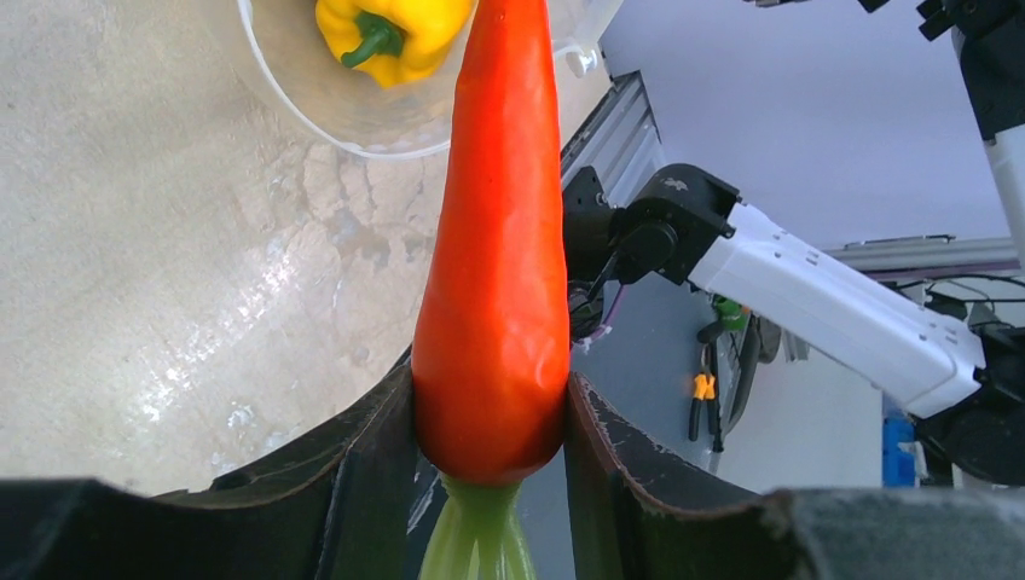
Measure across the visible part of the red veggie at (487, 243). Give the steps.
Actual span ≈ 3.2 cm
Endpoints: (436, 243), (562, 243)
Span in pixels = 562 - 436 = 126 px
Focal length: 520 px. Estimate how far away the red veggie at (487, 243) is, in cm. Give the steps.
Distance = focal length × actual span / span in pixels = 520 × 3.2 / 126 = 13.2 cm
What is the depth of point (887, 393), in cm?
37.2
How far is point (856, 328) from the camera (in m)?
0.36
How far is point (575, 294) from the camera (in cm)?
46.2
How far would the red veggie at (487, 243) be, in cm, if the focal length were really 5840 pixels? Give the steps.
Distance = focal length × actual span / span in pixels = 5840 × 3.2 / 126 = 148.3 cm
